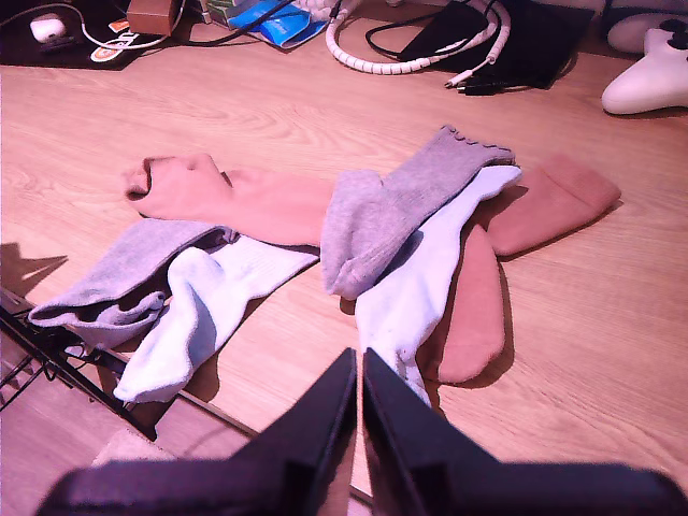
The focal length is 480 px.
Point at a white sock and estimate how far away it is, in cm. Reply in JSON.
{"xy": [213, 285], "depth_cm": 39.5}
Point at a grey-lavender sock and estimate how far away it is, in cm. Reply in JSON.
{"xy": [113, 305], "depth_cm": 36.8}
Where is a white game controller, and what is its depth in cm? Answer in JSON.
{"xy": [656, 83], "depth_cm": 43.7}
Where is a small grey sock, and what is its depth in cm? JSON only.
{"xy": [373, 214], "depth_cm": 38.0}
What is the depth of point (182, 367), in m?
0.321
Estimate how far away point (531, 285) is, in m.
0.355
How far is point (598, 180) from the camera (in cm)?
41.2
